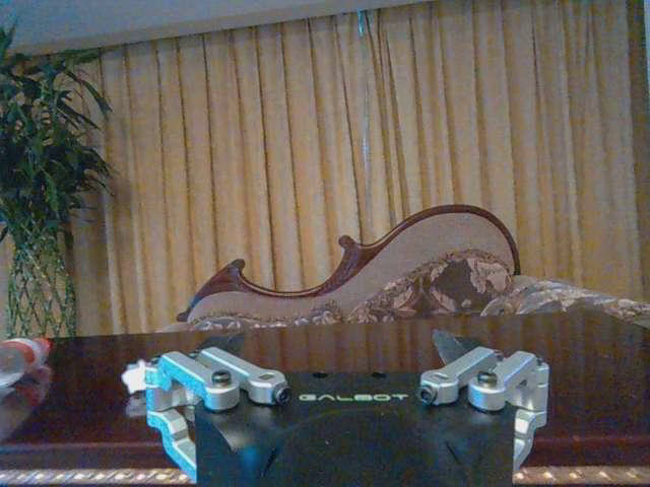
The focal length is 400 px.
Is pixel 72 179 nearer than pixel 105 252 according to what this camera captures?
Yes

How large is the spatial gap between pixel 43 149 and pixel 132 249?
0.92m

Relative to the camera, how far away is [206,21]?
2.33 meters

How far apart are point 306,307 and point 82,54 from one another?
1735 millimetres

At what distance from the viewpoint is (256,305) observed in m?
1.91

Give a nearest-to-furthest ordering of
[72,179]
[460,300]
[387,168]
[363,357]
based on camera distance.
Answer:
[363,357]
[460,300]
[72,179]
[387,168]

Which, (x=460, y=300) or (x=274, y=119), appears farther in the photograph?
(x=274, y=119)

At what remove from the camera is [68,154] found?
1.96 metres

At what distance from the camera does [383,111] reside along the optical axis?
2424 mm

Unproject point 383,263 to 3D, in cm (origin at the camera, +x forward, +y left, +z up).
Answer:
(189.7, -29.6, -8.4)

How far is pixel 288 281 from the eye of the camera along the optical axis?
2520 mm

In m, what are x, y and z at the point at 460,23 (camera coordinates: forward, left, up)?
(2.380, -0.840, 1.340)

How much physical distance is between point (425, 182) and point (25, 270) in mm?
2216

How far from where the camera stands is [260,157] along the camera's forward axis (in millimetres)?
2497

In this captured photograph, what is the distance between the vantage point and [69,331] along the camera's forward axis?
6.841 ft

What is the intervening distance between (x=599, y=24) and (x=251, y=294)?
251.1cm

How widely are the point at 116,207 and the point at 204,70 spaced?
1.06m

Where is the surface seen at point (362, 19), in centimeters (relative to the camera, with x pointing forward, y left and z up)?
(243.4, -25.1, 139.4)

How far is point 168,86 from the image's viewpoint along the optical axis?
8.372 ft

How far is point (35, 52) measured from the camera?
2494mm

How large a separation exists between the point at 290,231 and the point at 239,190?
423 mm

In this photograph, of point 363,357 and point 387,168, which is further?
point 387,168

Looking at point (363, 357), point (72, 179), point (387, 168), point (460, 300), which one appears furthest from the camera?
point (387, 168)
